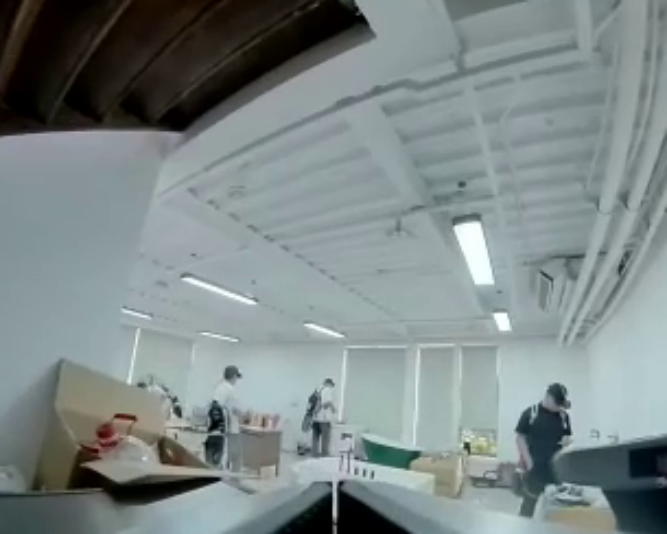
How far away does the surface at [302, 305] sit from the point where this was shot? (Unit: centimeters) 503.4
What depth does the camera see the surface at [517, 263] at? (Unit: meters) 3.366
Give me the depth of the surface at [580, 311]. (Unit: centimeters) 353.0
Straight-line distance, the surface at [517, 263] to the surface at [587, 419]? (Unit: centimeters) 309.2
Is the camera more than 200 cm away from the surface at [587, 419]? Yes.
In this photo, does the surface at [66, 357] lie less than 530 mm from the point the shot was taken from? No.
